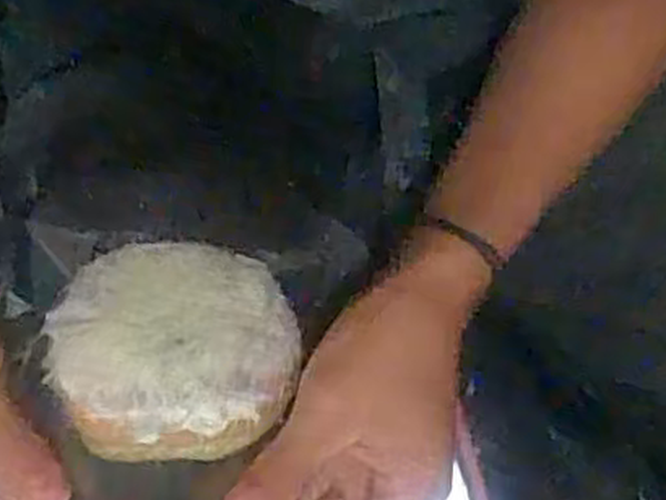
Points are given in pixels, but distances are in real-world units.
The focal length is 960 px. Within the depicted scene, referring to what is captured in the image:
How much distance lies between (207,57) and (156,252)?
144 mm

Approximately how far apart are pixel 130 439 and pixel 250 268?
86 millimetres

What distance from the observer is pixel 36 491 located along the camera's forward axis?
32.1cm

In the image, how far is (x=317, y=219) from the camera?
48.5 centimetres

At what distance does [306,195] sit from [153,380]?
0.175m

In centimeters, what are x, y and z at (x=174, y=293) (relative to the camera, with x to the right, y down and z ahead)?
(-6.1, 1.7, 36.7)

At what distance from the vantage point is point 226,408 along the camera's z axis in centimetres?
34.0

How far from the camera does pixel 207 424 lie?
1.109 ft

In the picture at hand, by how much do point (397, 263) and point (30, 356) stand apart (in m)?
0.145

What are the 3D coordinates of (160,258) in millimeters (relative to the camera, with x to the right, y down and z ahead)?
(-69, 4, 380)

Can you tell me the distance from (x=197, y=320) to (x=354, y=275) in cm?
13.4

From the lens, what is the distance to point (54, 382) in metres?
0.342

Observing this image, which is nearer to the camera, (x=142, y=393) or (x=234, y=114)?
(x=142, y=393)

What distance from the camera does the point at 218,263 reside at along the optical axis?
38.2cm

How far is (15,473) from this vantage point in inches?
12.66

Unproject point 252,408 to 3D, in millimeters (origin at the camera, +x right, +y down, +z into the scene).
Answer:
(-29, 58, 345)

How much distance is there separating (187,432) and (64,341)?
5.8 centimetres

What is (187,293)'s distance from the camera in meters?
0.368

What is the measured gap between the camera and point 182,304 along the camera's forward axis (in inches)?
14.31

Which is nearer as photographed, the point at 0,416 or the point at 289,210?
the point at 0,416
